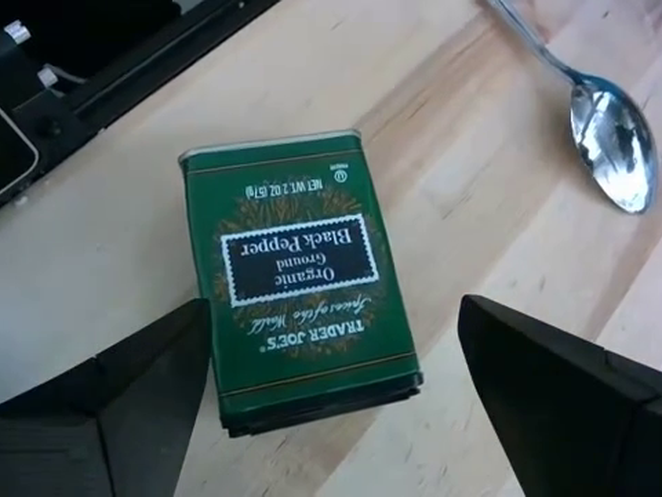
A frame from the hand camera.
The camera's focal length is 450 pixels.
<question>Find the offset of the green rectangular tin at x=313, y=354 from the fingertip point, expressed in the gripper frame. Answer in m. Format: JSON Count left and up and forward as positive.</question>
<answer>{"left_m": 0.008, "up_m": -0.015, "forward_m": 0.009}</answer>
